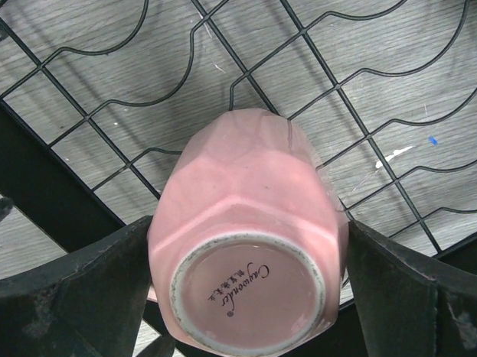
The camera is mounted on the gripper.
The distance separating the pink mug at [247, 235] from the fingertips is 5.9 cm.
